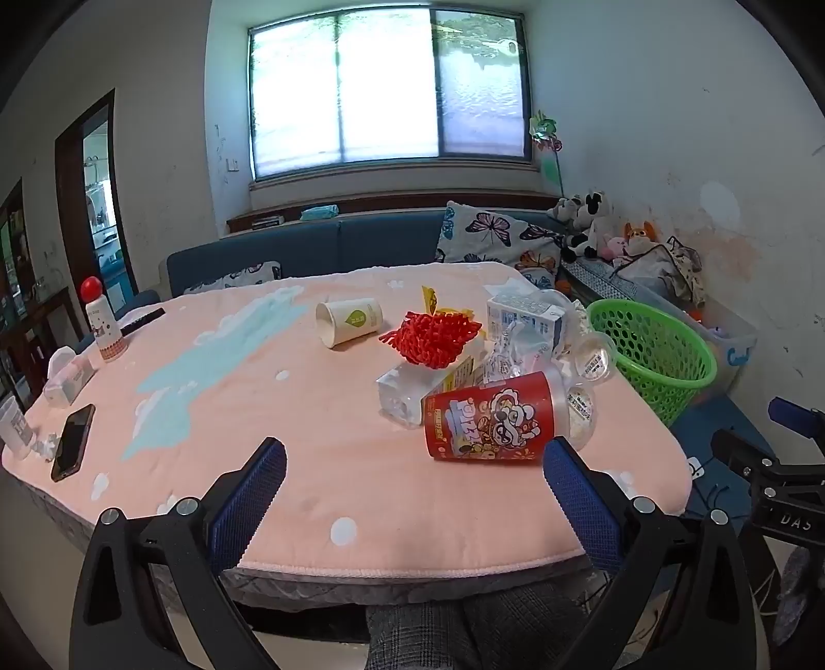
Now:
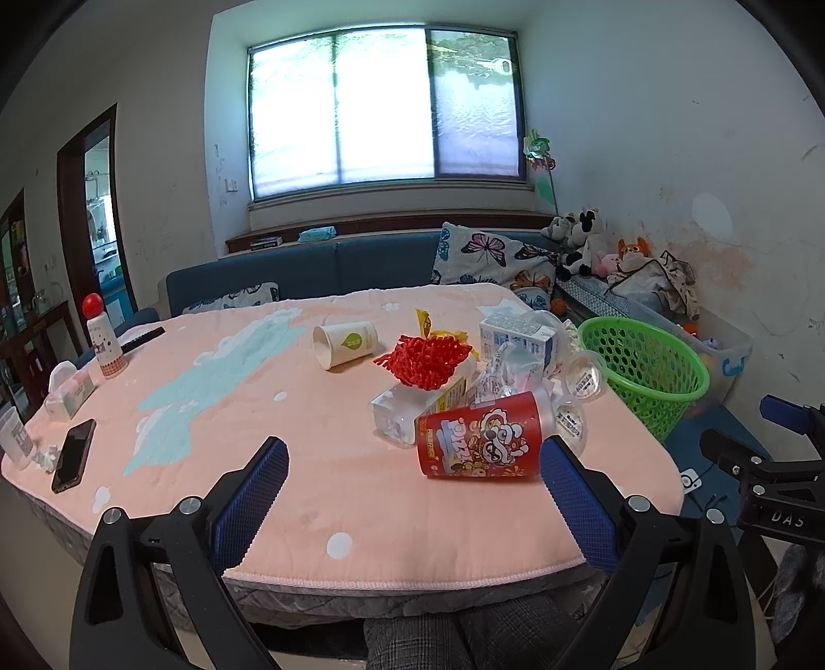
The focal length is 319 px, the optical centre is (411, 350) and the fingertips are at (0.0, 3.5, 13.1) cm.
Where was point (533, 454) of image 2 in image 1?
[544, 438]
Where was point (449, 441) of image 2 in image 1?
[458, 422]
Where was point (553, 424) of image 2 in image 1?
[564, 407]
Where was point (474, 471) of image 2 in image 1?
[483, 454]
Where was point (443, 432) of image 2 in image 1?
[452, 413]
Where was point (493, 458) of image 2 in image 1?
[503, 440]
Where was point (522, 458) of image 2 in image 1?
[533, 441]
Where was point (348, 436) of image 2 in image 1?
[351, 418]
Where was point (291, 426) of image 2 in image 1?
[292, 409]
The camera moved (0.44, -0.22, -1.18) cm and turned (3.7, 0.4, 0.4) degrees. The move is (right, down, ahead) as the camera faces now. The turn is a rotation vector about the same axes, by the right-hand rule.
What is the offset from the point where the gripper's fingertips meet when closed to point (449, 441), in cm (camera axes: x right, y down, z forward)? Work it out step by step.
In image 1: (458, 422)
Lens distortion: small
Without the rotation = (458, 422) rotated by (-3.7, -0.4, -0.4) degrees = (457, 444)
Shift in x = 457 − 449 = 8 px, too small to triangulate
Depth by eye ≈ 25.1 cm
Right of the camera ≈ 3.1 cm
Down from the camera ≈ 7.5 cm
Offset = (right, down, depth) − fingertips = (3.1, 7.5, 25.1) − (0.0, 3.5, 13.1) = (3.1, 4.0, 12.0) cm
Between the fingers? no
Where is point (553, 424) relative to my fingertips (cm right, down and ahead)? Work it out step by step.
In image 1: (564, 407)
Lens distortion: too large to triangulate
Depth by eye ≈ 22.8 cm
Right of the camera ≈ 11.1 cm
Down from the camera ≈ 5.8 cm
Offset = (right, down, depth) − fingertips = (11.1, 5.8, 22.8) − (0.0, 3.5, 13.1) = (11.1, 2.3, 9.7) cm
Between the fingers? no
